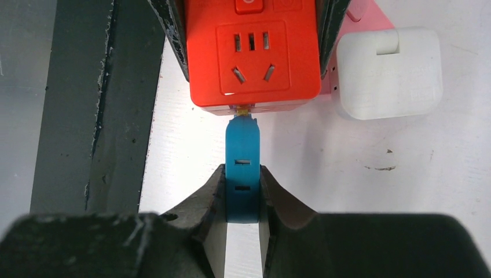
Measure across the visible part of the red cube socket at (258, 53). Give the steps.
Actual size ≈ 5.8 cm
Edges: (188, 58), (318, 50)
Size in the image = √((318 − 188)² + (58 − 50)²) = 130 px
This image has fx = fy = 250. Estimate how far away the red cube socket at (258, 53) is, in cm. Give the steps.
Distance from the camera = focal length × actual size ÷ size in the image = 250 × 5.8 ÷ 130 = 11.2 cm
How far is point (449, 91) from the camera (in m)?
0.22
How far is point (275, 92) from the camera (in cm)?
11.1
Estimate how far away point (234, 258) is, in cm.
25.1
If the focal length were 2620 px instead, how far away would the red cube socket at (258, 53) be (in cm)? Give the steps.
Distance from the camera = focal length × actual size ÷ size in the image = 2620 × 5.8 ÷ 130 = 116.9 cm
